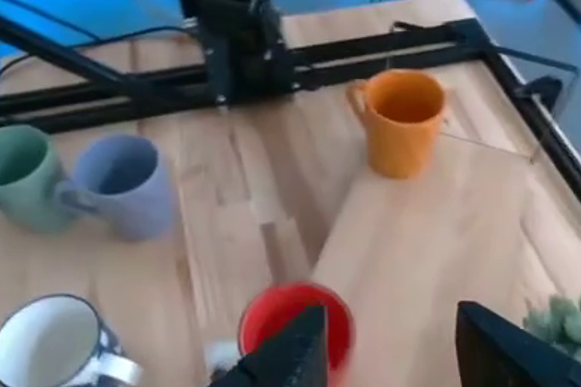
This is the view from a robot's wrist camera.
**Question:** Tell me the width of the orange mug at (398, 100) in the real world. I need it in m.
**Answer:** Best guess: 0.088 m.

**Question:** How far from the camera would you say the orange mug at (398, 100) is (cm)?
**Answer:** Roughly 55.6 cm.

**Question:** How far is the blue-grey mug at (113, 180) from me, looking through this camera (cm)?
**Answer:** I'd estimate 53.4 cm.

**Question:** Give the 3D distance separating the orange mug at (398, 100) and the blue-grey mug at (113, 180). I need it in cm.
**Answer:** It's about 33.2 cm.

